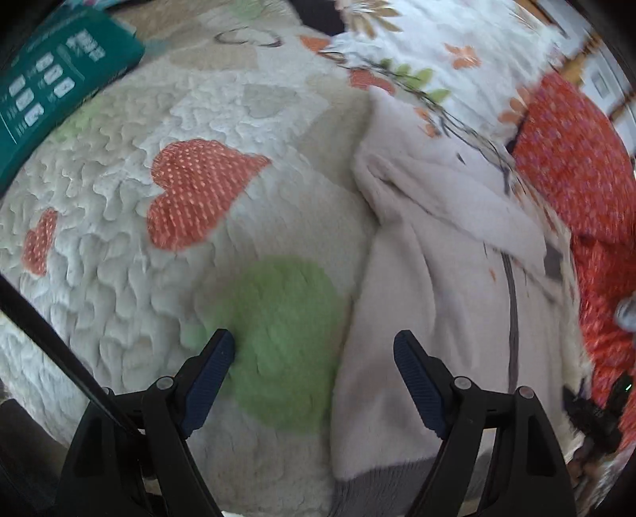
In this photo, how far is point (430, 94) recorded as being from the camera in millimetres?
314

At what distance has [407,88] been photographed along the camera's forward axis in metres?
0.319

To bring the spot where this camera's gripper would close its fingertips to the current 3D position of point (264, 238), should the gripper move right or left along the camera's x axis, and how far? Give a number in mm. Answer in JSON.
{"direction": "left", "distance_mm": 29}

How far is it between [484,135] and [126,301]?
0.579 m

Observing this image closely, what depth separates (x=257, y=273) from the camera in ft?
0.440

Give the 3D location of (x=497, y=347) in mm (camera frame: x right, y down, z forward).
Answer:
(184, 81, 185)

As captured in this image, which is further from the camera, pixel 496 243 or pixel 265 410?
pixel 496 243

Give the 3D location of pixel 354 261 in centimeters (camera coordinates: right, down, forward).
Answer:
(2.7, -0.4, 16.4)

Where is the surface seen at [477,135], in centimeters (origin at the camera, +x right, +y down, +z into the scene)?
(32.2, -25.7, 35.1)

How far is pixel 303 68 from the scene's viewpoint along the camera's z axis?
24.5cm

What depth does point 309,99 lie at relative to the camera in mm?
219

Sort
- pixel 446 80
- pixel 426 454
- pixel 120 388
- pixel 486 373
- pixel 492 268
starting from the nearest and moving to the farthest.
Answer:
1. pixel 120 388
2. pixel 426 454
3. pixel 486 373
4. pixel 492 268
5. pixel 446 80

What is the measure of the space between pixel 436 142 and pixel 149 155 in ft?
1.130

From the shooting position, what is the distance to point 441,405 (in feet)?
0.205

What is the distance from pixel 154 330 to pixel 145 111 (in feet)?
0.602

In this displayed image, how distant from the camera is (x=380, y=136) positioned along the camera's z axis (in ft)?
0.786

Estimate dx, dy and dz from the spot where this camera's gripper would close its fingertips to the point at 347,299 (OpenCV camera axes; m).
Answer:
(0.020, -0.014, 0.019)

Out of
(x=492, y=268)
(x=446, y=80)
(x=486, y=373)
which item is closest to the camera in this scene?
(x=486, y=373)

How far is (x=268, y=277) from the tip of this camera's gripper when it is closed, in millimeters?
39

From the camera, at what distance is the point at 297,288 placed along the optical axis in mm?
140

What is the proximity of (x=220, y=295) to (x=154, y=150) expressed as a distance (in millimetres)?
124

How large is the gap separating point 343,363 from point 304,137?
0.181 meters

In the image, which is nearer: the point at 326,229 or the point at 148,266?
the point at 148,266

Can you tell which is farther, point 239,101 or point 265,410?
point 239,101

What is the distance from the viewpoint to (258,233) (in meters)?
0.143

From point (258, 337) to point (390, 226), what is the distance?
0.135 metres

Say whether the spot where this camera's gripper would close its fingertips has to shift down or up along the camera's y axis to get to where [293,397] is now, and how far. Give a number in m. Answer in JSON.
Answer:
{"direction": "down", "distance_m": 0.036}
